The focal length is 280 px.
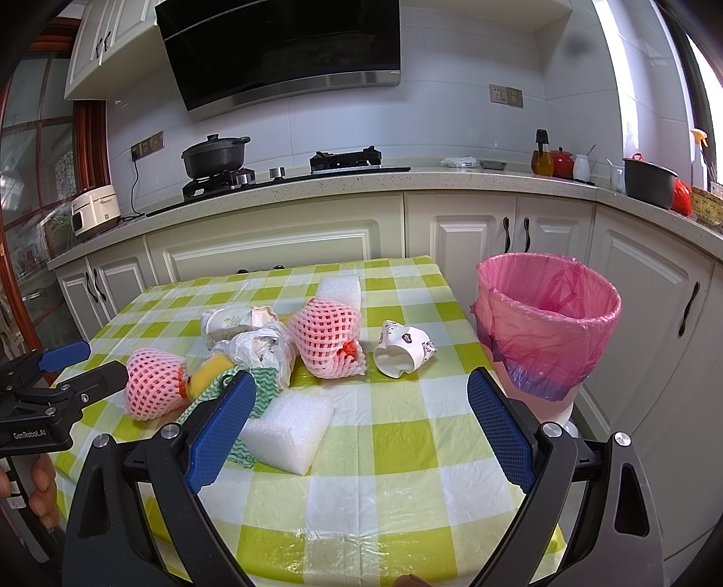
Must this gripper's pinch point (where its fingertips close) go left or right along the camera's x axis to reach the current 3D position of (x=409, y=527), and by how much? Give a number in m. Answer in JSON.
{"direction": "right", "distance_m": 0.034}

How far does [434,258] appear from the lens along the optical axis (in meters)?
0.672

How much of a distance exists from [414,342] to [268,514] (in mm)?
229

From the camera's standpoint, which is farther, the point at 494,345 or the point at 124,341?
the point at 124,341

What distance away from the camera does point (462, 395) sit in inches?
10.86

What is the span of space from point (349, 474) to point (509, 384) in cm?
22.5

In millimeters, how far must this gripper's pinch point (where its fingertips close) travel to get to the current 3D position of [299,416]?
136

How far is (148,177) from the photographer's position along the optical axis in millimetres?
1027

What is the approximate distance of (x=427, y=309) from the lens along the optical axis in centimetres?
43.9

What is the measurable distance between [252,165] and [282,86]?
0.383 metres

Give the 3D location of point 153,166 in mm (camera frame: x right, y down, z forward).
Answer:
(-1070, -678, 1003)

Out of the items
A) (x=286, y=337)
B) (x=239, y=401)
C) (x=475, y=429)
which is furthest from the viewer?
(x=286, y=337)

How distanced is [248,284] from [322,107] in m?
0.847

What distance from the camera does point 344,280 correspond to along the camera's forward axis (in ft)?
1.424

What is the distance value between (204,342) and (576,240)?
0.953m

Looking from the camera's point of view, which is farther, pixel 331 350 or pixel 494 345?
pixel 494 345

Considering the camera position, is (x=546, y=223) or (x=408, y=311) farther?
(x=546, y=223)

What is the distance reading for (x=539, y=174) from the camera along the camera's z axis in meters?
0.817

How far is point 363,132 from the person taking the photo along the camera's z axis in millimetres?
1009

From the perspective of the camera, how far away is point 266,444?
20.8 centimetres

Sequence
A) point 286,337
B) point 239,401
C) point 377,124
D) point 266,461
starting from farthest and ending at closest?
point 377,124 > point 286,337 > point 266,461 > point 239,401

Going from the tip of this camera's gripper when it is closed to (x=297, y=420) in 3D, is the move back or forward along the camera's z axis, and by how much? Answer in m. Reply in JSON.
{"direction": "forward", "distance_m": 0.098}

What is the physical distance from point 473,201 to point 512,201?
11.0 cm

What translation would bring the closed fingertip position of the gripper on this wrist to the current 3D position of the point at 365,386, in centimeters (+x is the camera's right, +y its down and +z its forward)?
(0.2, 6.2, 17.4)

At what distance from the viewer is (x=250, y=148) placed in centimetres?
102.6

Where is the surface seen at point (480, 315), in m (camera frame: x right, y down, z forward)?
(0.170, 0.024, 0.381)

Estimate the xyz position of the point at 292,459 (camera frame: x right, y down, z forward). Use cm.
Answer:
(-6.0, 13.6, 20.2)
